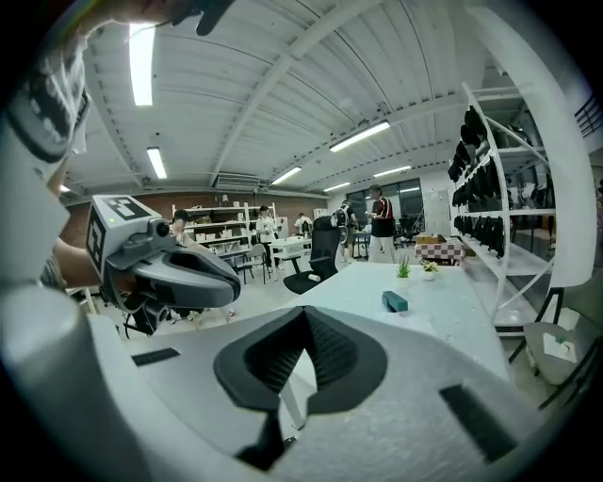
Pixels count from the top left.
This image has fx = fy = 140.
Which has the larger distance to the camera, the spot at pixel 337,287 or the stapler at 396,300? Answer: The spot at pixel 337,287.
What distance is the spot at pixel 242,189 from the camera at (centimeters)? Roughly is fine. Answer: 436 cm.
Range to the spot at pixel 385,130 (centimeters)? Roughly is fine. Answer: 235 cm.
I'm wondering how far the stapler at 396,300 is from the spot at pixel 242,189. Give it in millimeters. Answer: 4925 mm.
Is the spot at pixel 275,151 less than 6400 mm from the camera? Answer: Yep.
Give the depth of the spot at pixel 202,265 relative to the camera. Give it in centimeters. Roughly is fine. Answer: 14 cm.
